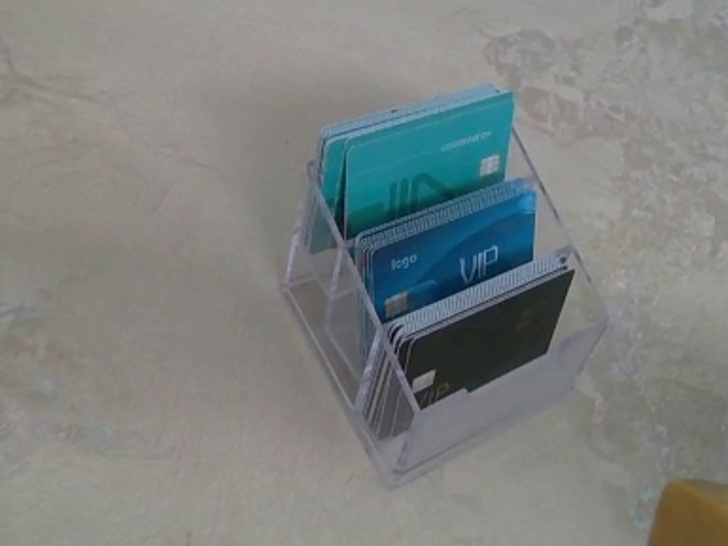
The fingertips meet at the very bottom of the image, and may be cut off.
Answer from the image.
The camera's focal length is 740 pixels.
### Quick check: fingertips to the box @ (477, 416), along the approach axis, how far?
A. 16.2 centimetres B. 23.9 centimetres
A. 16.2 centimetres

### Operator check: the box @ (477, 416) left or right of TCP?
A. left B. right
B. right

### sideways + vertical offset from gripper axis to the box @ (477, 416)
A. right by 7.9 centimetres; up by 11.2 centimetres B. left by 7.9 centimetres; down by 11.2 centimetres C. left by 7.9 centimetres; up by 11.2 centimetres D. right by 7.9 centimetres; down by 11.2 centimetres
D. right by 7.9 centimetres; down by 11.2 centimetres

